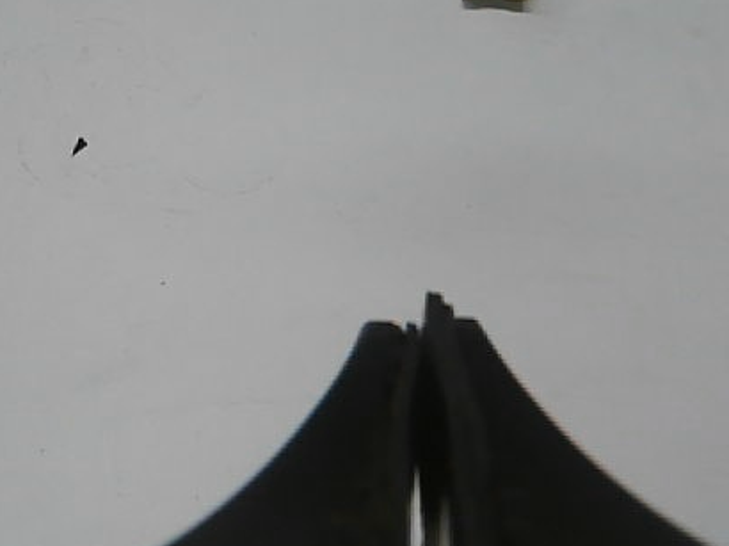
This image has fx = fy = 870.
1. Given the spot at column 333, row 530 and the spot at column 349, row 52, return the one closer to the camera.
the spot at column 333, row 530
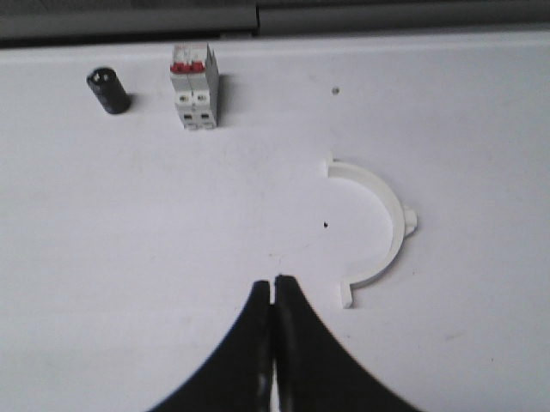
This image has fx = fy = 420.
2. Given the spot at column 120, row 378 and the spot at column 238, row 125, return the one closer to the camera.
the spot at column 120, row 378
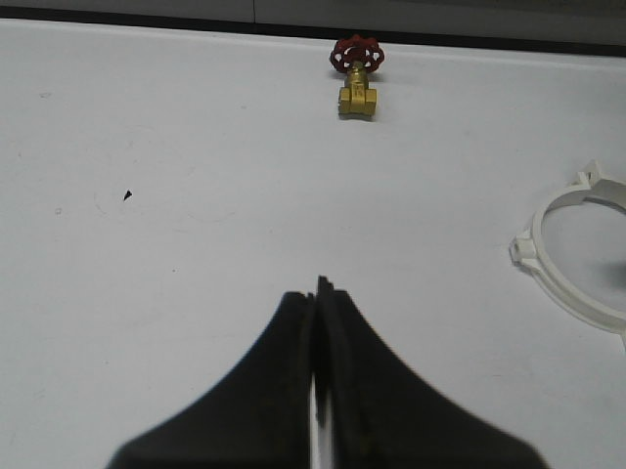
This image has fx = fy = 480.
3. Given the spot at column 526, row 86 and the spot at column 333, row 440, return the one closer to the camera.
the spot at column 333, row 440
